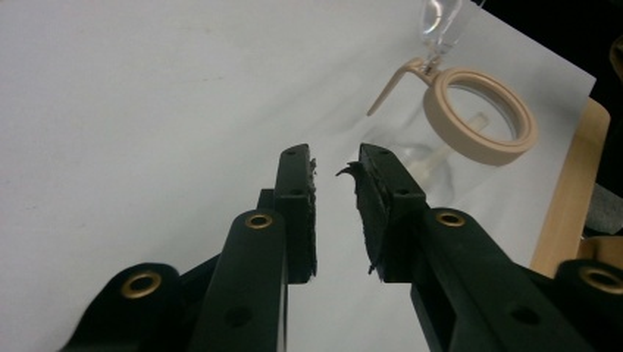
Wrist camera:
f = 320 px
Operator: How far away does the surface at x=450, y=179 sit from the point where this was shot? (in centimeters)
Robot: Approximately 24.4 centimeters
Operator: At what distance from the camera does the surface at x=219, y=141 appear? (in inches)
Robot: Approximately 10.3 inches
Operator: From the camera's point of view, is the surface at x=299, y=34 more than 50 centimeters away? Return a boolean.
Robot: False
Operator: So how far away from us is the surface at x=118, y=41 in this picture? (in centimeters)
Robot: Approximately 28.9 centimeters
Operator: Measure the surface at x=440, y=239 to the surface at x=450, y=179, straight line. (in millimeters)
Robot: Approximately 192 millimeters
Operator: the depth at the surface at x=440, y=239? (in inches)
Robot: Approximately 2.7 inches
